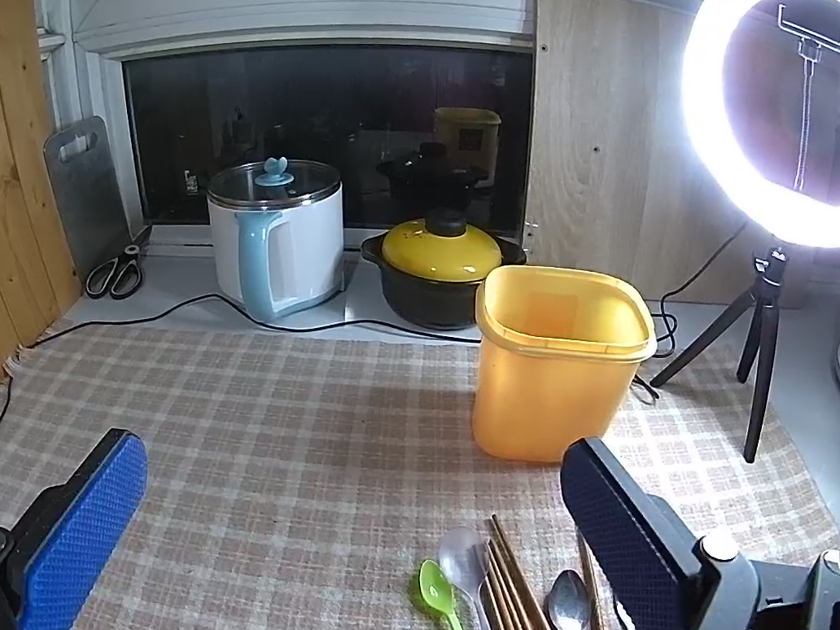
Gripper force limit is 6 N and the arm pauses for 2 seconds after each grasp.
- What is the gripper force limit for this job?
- 6 N
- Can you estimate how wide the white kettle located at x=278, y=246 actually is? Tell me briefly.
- 158 millimetres wide.
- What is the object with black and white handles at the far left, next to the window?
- A pair of scissors
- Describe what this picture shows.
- A gripper with blue pads reaches over a checked cloth with an orange-yellow plastic tub and some utensils on it, with two pots by a dark window and a lit ring light on a tripod.
